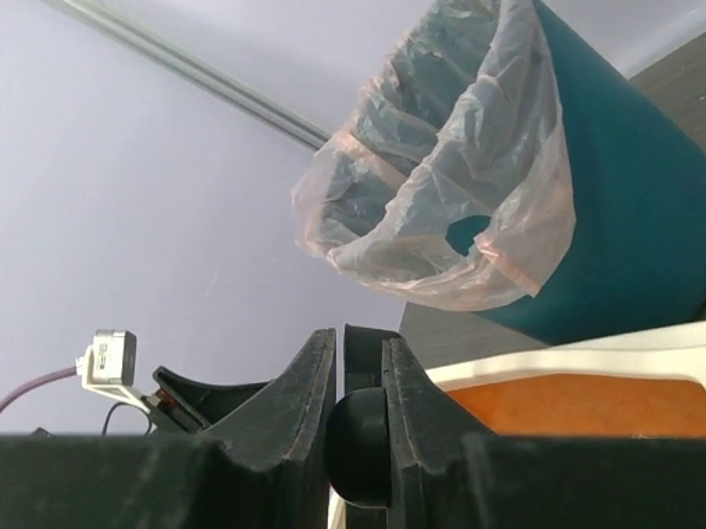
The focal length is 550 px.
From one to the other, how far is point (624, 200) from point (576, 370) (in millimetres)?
115

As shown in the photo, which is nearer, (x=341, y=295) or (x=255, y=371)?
(x=255, y=371)

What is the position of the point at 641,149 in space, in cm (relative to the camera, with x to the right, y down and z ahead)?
(18.6, -7.4, 34.6)

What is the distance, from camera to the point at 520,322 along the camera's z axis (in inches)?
16.27

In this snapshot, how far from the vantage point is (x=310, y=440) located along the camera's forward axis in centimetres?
7.8

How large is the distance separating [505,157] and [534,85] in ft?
0.14

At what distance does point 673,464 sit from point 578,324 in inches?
15.64

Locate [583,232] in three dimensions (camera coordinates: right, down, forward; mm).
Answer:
(145, -20, 338)

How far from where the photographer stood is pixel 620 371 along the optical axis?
0.970 ft

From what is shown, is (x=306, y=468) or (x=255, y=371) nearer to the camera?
(x=306, y=468)

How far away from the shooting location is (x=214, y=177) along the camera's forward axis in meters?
0.88

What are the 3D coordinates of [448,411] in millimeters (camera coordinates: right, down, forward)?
(16, 24, 89)

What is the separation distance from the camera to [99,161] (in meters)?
0.81

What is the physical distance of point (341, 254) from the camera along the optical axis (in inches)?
14.54

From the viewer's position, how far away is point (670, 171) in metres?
0.36

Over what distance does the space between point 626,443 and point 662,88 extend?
25.77 inches

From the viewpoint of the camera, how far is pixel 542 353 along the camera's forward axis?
1.073ft

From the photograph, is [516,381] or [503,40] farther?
[516,381]

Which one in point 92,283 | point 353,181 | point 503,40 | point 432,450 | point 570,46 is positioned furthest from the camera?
point 92,283

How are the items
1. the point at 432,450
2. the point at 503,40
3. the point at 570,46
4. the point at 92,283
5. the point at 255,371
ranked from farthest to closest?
1. the point at 255,371
2. the point at 92,283
3. the point at 570,46
4. the point at 503,40
5. the point at 432,450

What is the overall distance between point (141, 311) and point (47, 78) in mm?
365

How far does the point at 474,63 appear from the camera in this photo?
47.2cm

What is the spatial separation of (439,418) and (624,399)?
0.32 m
